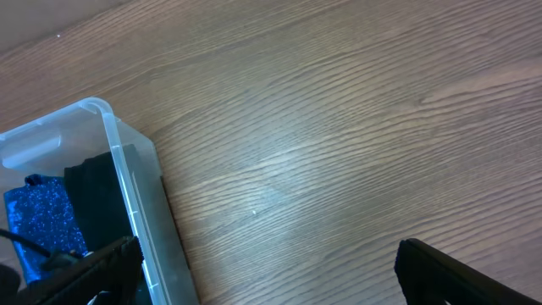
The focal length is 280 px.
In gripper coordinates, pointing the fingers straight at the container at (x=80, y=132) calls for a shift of 25.3 cm left and 5.7 cm down.
